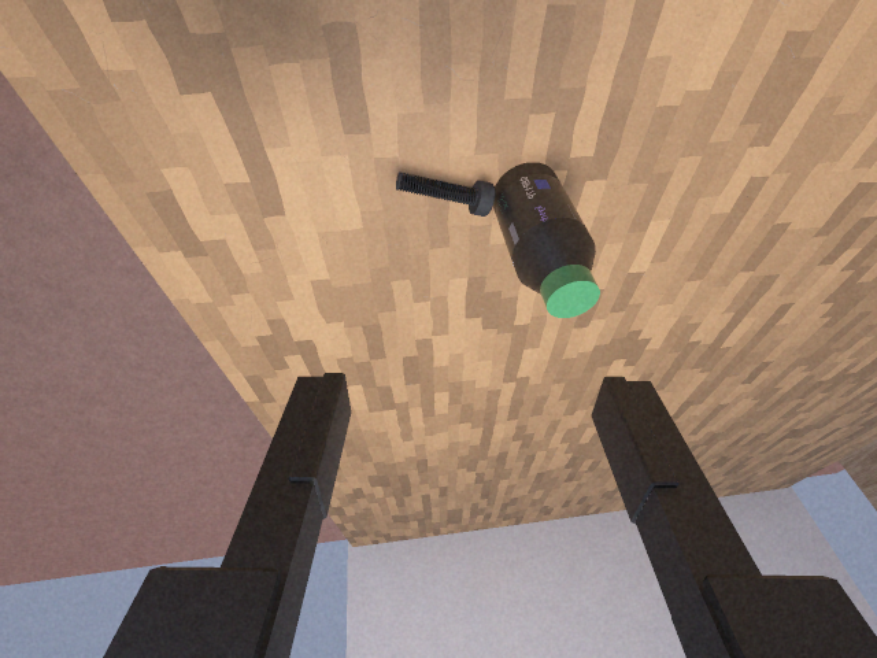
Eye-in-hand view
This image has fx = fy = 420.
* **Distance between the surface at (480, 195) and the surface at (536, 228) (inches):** 2
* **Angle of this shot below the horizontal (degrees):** 39
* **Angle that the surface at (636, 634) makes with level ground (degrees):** 90
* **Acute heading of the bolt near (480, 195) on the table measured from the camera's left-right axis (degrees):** 17
